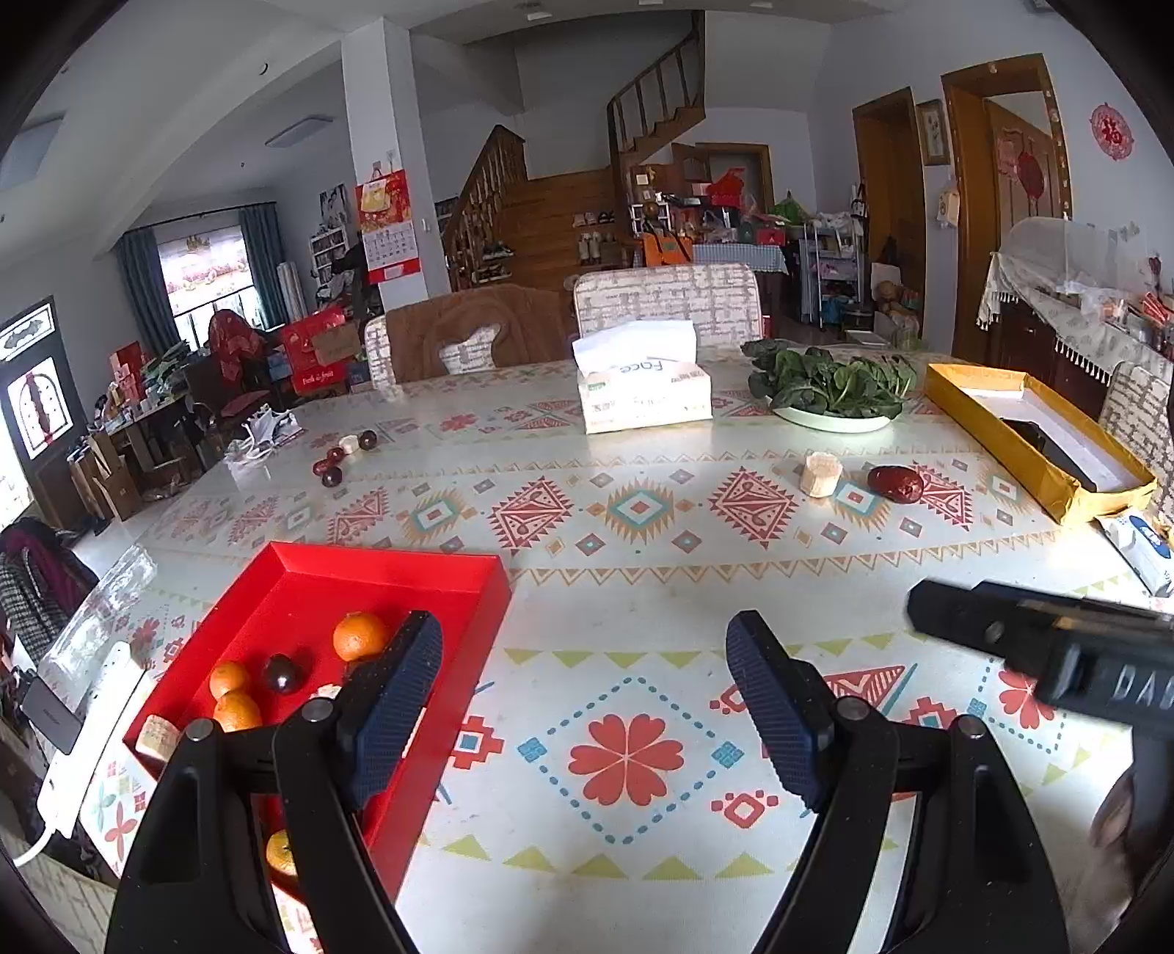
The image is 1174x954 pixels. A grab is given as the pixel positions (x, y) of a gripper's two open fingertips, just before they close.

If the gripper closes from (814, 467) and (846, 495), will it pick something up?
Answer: Yes

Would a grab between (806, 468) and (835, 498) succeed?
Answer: Yes

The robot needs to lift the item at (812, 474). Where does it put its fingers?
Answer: [[790, 478], [852, 488]]

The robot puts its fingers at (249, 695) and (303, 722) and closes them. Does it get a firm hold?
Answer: No

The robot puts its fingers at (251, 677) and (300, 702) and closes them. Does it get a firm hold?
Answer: No

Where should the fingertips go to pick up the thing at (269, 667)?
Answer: [[266, 708], [314, 660]]

